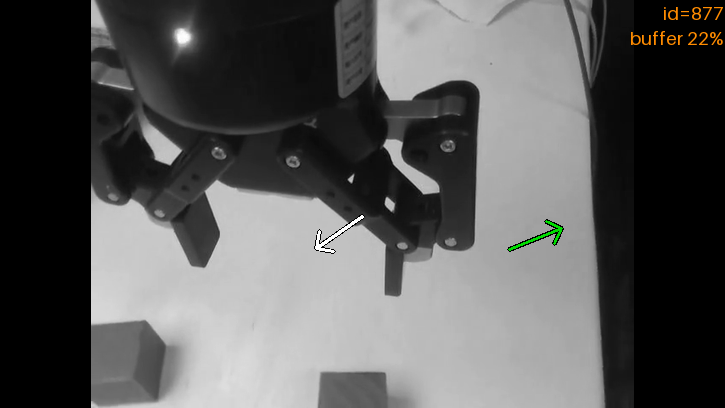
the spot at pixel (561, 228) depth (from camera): 517 mm
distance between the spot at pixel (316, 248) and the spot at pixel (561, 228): 245 mm
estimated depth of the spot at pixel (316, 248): 516 mm
